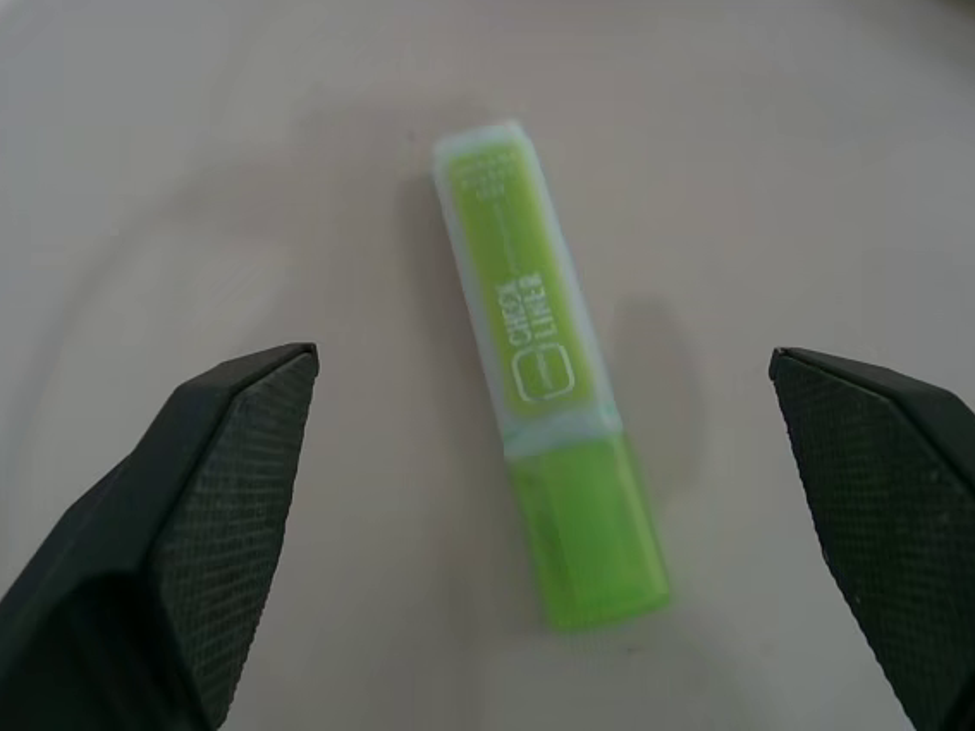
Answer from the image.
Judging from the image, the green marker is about 10.3 cm long.
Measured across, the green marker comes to 2.2 cm.
